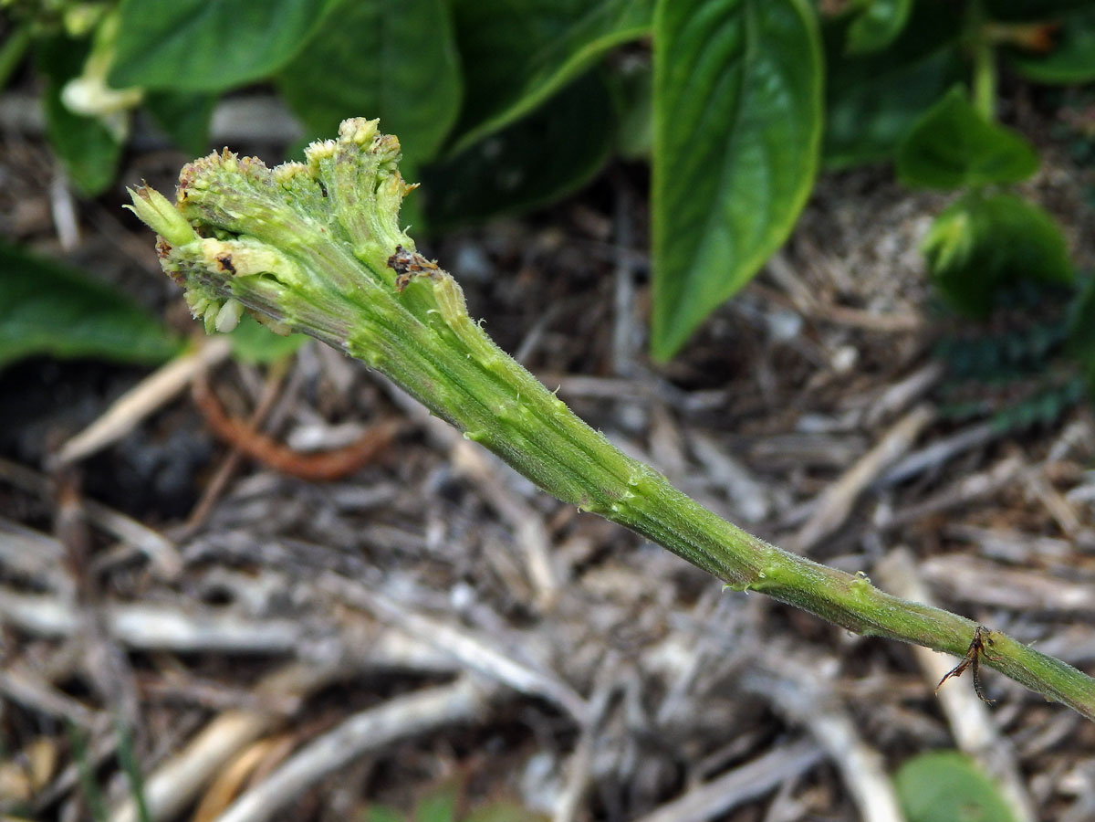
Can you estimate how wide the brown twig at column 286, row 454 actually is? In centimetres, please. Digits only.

0.4

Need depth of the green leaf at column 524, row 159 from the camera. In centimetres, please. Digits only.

30.0

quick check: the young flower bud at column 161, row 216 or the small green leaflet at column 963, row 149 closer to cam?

young flower bud

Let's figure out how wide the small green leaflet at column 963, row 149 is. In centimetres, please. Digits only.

1.6

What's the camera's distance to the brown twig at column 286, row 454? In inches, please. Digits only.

12.2

